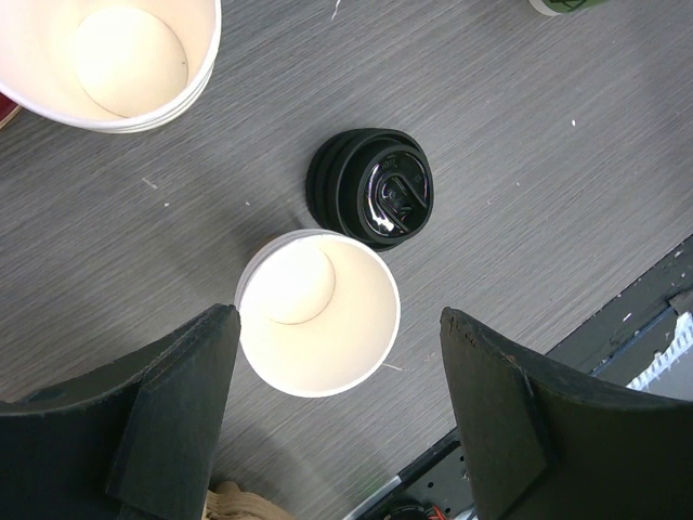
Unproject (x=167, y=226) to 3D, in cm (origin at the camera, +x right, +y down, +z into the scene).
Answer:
(-12.7, -2.5, 30.0)

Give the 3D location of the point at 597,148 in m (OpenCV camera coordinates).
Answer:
(0.241, -0.109, 0.407)

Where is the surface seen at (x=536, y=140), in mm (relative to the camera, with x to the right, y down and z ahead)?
(171, -111, 383)

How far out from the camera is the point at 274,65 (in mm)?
302

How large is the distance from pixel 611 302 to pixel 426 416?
236mm

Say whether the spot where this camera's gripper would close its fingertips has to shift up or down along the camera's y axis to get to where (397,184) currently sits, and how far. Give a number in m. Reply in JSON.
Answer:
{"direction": "up", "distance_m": 0.073}

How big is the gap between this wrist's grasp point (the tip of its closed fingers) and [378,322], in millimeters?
102

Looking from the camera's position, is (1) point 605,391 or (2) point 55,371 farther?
(2) point 55,371

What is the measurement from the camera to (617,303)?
453 mm

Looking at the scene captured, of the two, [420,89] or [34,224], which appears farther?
[420,89]

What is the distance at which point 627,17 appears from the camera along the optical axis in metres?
0.39

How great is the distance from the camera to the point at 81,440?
6.1cm

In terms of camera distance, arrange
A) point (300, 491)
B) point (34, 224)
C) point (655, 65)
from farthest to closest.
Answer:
1. point (655, 65)
2. point (300, 491)
3. point (34, 224)

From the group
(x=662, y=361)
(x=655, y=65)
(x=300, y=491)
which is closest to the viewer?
(x=300, y=491)

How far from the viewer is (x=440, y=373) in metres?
0.40

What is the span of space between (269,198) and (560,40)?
0.962 feet

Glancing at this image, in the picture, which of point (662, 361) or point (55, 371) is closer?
point (55, 371)

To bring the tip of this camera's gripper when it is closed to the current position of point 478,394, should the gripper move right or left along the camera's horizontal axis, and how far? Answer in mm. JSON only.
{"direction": "right", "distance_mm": 37}

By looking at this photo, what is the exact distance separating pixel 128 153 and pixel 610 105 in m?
0.42

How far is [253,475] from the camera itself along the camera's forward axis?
35.7 cm

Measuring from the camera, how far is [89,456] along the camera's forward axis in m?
0.06

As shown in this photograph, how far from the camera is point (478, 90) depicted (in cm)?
35.6

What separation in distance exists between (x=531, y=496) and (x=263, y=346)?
176 mm

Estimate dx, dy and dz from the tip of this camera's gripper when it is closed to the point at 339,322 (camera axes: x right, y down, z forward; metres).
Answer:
(-0.002, 0.022, 0.135)

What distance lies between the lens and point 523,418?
8.2 cm

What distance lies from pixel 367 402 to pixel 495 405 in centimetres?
29.7

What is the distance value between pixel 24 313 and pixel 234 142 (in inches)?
7.18
